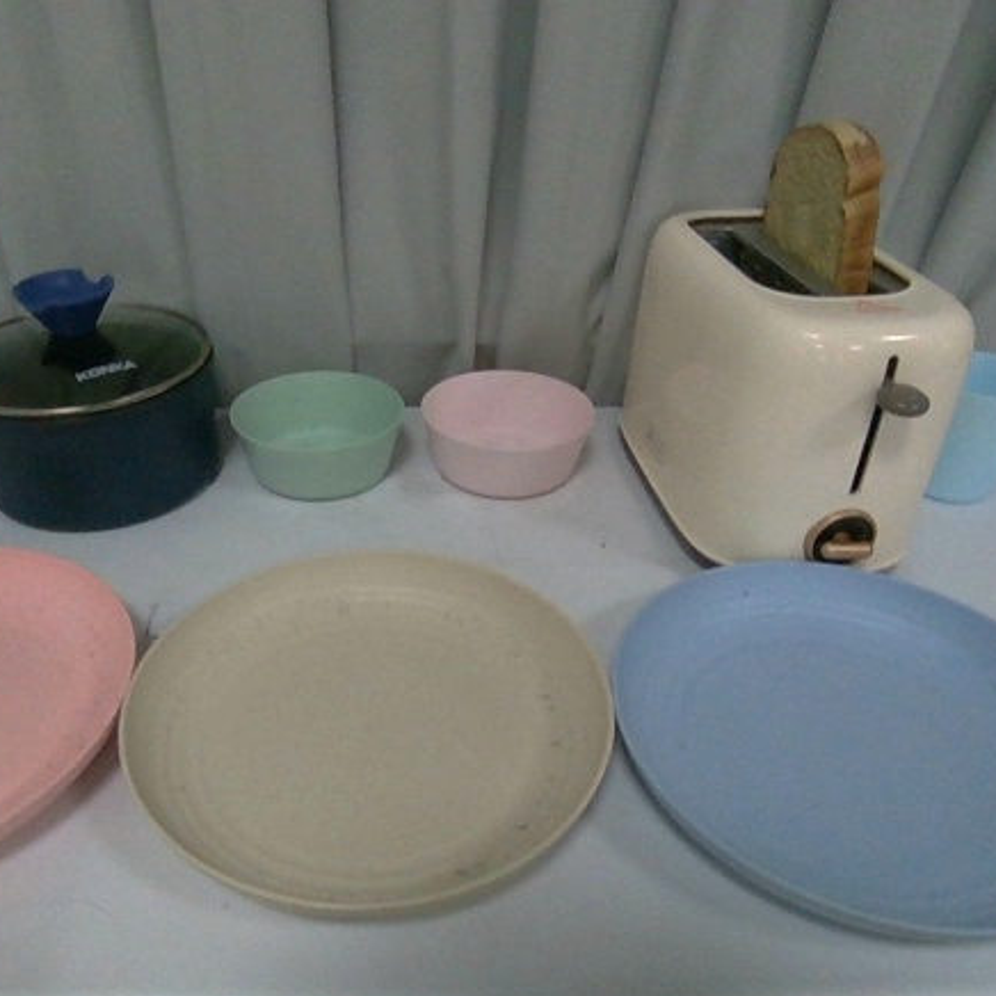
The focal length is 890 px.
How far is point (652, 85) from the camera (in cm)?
55.4
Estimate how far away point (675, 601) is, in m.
0.482
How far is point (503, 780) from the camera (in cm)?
39.5
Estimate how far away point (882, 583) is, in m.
0.510
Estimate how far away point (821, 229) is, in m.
0.509
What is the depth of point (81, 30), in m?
0.521
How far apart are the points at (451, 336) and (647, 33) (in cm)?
22.6
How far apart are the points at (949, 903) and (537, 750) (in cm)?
17.3
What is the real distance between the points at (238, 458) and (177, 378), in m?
0.083
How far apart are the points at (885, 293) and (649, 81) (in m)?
0.197
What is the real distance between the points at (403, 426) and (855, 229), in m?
0.295
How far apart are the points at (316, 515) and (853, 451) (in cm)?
31.2
